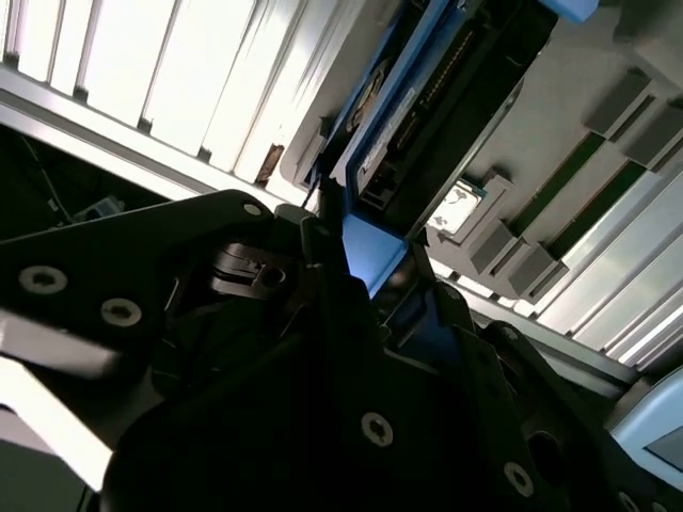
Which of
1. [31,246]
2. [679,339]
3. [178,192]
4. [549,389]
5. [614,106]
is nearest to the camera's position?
[31,246]

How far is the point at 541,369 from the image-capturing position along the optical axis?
0.347 feet

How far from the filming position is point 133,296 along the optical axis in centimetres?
6.9

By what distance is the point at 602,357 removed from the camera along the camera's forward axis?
0.37 meters

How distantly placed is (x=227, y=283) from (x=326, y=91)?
180mm

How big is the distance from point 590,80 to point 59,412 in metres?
0.29

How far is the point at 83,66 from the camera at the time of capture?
24.7cm

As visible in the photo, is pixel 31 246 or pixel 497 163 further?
pixel 497 163

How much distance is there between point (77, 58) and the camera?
245 mm

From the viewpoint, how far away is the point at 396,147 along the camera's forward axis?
12.1cm

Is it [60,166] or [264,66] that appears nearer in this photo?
[264,66]

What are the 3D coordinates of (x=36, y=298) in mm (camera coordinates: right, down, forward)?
(-44, 6, 61)

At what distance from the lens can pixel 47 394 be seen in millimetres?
60

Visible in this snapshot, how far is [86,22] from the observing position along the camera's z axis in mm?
236

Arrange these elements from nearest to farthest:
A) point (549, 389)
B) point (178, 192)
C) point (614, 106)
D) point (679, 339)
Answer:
point (549, 389)
point (614, 106)
point (178, 192)
point (679, 339)

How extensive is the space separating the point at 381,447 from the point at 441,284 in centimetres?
6.4

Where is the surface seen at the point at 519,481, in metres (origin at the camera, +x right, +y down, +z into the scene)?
(0.027, 0.035, 0.064)

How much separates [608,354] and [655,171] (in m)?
0.18

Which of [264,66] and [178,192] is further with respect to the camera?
[178,192]

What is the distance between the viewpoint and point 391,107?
13.0cm

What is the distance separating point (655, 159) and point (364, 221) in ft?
0.72

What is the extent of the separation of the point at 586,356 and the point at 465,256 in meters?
0.17

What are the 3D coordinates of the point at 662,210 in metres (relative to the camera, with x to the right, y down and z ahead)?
(0.228, -0.030, 0.295)
